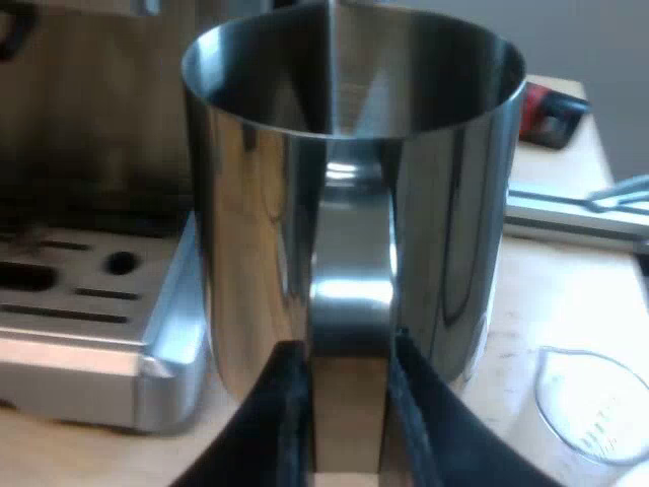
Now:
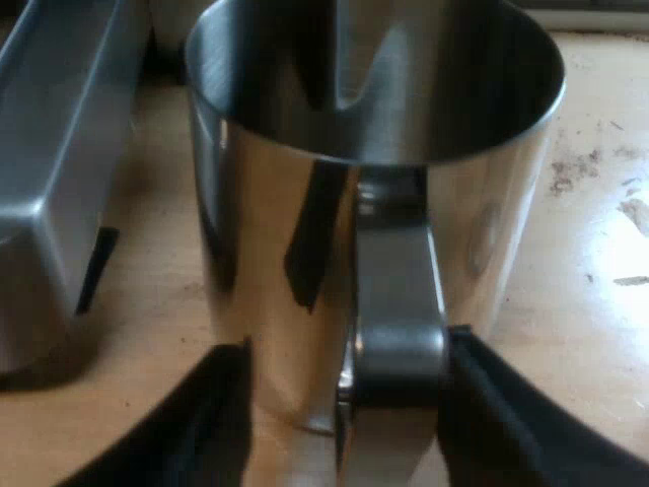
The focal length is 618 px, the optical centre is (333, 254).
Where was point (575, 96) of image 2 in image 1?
[500, 289]
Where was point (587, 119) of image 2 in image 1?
[502, 307]
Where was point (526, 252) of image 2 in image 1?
hidden
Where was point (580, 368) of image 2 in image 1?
hidden
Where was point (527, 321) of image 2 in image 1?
hidden
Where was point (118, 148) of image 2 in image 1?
hidden
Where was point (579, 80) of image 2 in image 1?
[507, 276]
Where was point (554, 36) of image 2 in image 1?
[501, 237]
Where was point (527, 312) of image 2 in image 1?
hidden
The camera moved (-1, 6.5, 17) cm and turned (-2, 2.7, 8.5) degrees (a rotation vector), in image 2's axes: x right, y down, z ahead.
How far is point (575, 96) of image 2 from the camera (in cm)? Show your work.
Same point in image 1: (500, 289)
Lens distortion: small
Without the rotation = (500, 289) rotated by (2, -2.7, -8.5) degrees = (471, 245)
Parallax in y = 245 - 96 = 149 px
Pixels from centre = 245 - 254 = -9 px
Depth = (focal length * move down - pixels from centre * move ahead) / parallax = (618 * 6.5 - (-9) * 17) / 149 = (4017 - (-153)) / 149 = 4170 / 149 = 28.0 cm
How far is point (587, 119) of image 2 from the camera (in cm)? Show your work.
Same point in image 1: (502, 307)
Lens distortion: small
Without the rotation = (502, 307) rotated by (2, -2.7, -8.5) degrees = (475, 262)
Parallax in y = 262 - 119 = 143 px
Pixels from centre = 262 - 254 = 8 px
Depth = (focal length * move down - pixels from centre * move ahead) / parallax = (618 * 6.5 - 8 * 17) / 143 = (4017 - 136) / 143 = 3881 / 143 = 27.1 cm
